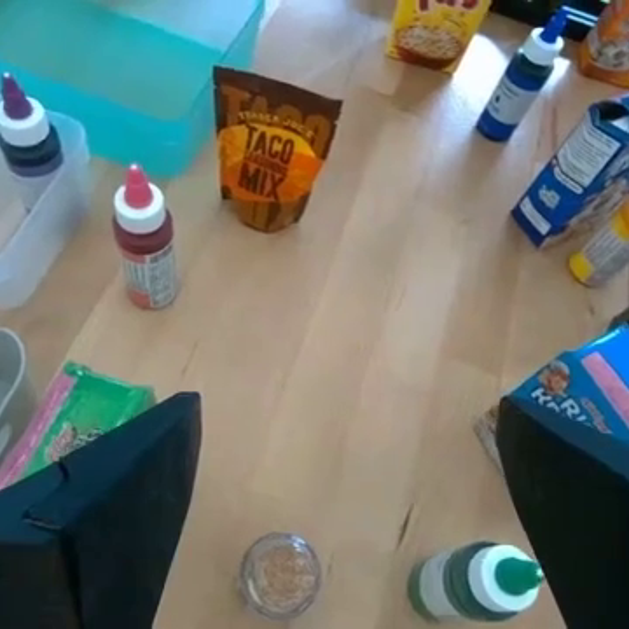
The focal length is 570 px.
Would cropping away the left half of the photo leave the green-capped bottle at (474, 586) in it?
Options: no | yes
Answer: yes
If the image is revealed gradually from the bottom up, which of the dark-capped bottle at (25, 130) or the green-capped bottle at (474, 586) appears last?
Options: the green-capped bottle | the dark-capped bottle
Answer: the dark-capped bottle
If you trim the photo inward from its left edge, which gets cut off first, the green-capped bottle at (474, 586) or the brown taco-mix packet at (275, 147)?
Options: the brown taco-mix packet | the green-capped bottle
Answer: the brown taco-mix packet
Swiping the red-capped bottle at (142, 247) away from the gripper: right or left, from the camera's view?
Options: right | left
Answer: left
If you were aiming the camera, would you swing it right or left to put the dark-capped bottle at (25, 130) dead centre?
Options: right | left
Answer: left
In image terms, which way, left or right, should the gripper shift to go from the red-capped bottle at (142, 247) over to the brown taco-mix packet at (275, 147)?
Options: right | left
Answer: right
